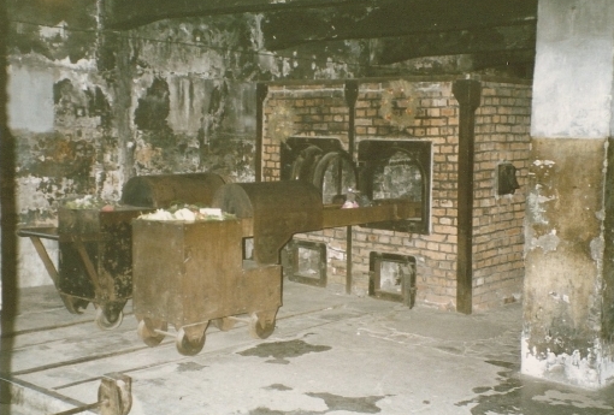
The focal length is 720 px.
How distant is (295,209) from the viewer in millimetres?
6320

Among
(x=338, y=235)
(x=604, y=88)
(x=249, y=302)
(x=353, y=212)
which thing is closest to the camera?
(x=604, y=88)

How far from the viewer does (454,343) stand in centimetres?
603

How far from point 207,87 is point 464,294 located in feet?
13.6

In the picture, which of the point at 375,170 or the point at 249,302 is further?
the point at 375,170

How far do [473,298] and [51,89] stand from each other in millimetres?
5004

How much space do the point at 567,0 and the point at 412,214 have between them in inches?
115

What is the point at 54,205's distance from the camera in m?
8.01

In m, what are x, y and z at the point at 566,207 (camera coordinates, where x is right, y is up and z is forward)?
(1.79, 0.00, 4.94)

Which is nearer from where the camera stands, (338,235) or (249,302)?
(249,302)

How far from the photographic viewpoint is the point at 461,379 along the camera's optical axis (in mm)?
5048

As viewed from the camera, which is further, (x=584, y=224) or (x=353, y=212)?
(x=353, y=212)

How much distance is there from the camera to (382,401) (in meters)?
4.58

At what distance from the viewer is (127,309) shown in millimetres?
7136

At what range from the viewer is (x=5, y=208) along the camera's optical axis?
7.57m

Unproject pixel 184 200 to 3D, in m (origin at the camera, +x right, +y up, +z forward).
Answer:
(-1.17, 0.07, 6.88)

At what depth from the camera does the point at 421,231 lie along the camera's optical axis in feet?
24.0

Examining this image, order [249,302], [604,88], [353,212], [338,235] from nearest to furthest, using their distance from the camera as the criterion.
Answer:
[604,88] → [249,302] → [353,212] → [338,235]

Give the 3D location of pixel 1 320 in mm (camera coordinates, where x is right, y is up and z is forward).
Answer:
(-2790, -1035, 6519)

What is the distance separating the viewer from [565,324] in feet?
16.4

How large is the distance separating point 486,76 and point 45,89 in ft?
15.2

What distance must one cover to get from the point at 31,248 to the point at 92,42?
94.5 inches

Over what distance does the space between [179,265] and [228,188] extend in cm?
105
